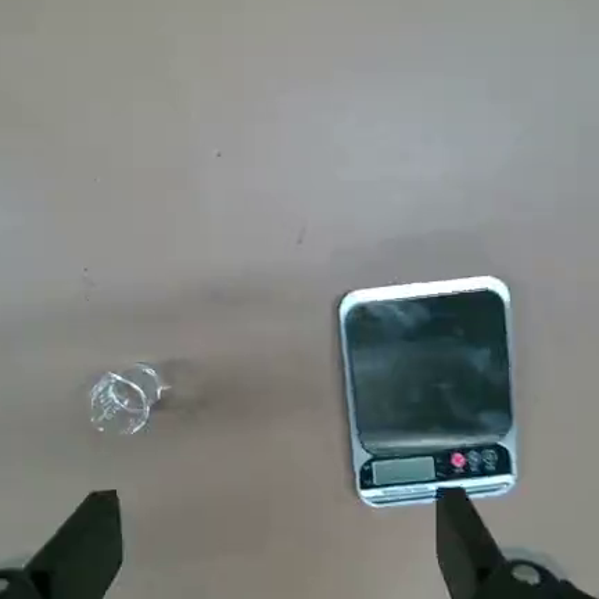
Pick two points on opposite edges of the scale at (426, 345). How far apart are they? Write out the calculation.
Real size ≈ 14.3 cm
Opposite edges: (347, 399), (509, 384)
Size in the image = sqrt((509 - 347)^2 + (399 - 384)^2) = 163 px
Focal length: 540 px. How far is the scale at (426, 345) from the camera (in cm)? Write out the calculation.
Depth = focal length * real size / size in the image = 540 * 14.3 / 163 = 47.4 cm
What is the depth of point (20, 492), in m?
0.499
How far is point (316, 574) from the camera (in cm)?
51.7
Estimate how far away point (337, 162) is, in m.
0.458
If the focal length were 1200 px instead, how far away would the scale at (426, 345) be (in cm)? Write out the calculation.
Depth = focal length * real size / size in the image = 1200 * 14.3 / 163 = 105.3 cm
